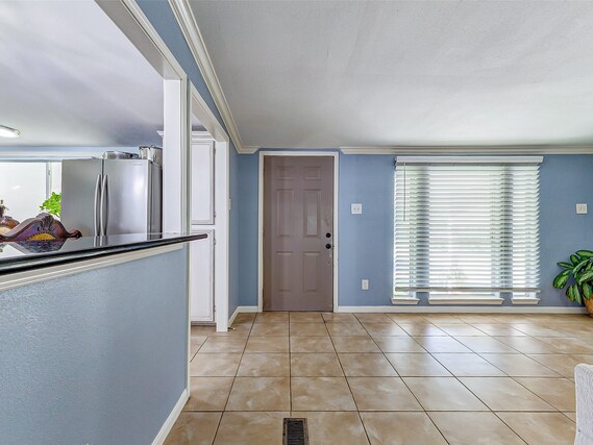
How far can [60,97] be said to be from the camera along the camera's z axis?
2.63 m

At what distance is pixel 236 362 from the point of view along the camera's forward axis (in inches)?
99.2

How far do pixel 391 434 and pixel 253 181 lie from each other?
3.10 m

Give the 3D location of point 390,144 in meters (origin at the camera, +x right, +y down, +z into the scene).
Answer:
(1.20, -1.00, 3.93)

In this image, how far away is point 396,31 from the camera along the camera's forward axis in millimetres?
1710

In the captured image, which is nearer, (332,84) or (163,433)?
(163,433)

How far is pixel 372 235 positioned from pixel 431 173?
1.13m

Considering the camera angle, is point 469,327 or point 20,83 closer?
point 20,83

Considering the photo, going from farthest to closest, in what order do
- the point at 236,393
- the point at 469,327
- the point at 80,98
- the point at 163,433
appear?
the point at 469,327, the point at 80,98, the point at 236,393, the point at 163,433

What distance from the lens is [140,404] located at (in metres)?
1.32

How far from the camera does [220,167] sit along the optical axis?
3246 mm

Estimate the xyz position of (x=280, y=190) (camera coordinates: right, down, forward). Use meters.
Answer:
(-0.20, -0.43, 4.09)

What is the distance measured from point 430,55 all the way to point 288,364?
244cm

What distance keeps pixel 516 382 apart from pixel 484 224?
231 cm

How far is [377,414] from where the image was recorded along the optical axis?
1.83 meters

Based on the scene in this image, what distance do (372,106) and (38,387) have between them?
280cm

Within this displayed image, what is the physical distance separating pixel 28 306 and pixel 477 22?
222 cm

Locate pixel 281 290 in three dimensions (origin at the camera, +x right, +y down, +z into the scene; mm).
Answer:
(-191, 902, 4104)

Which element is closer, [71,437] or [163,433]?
[71,437]

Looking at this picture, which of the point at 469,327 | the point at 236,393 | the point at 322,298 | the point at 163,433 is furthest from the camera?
the point at 322,298

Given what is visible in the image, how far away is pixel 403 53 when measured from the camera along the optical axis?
1.92 metres

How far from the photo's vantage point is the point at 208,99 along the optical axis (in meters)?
2.36

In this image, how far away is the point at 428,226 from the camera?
4.07 metres
